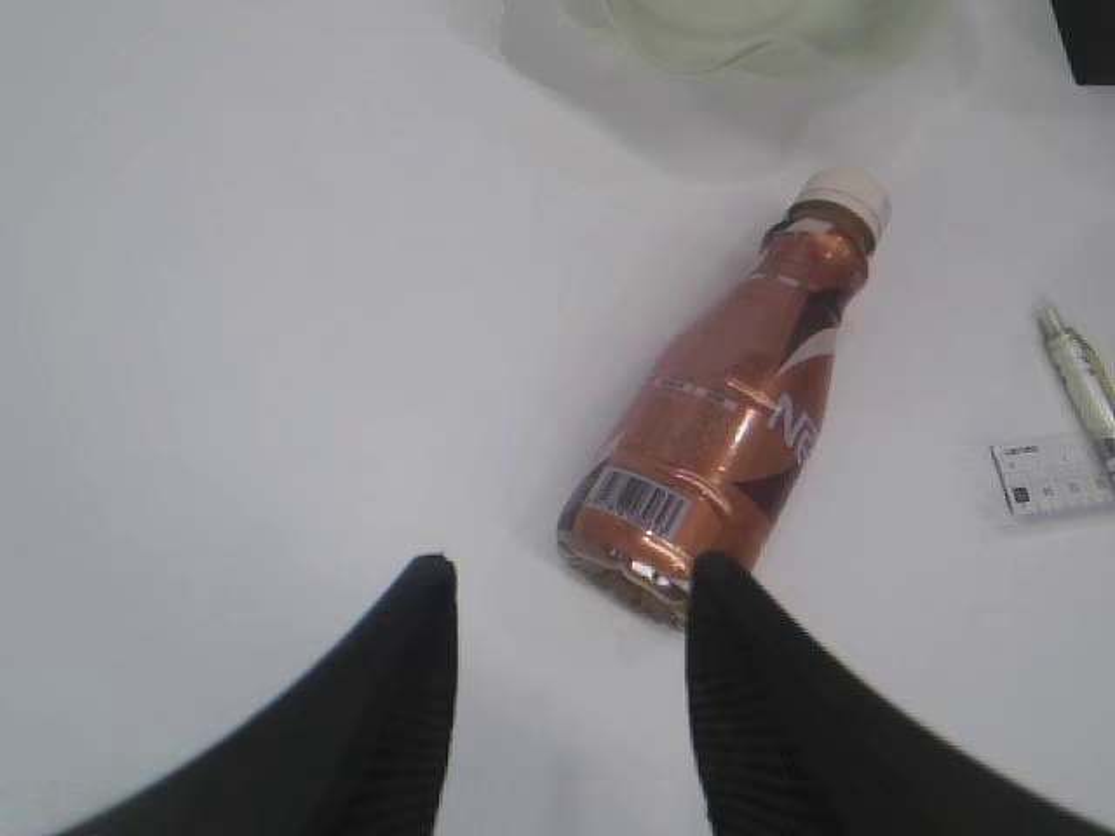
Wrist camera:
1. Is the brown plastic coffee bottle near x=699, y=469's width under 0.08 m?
Yes
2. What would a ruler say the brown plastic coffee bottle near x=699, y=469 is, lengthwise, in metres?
0.163
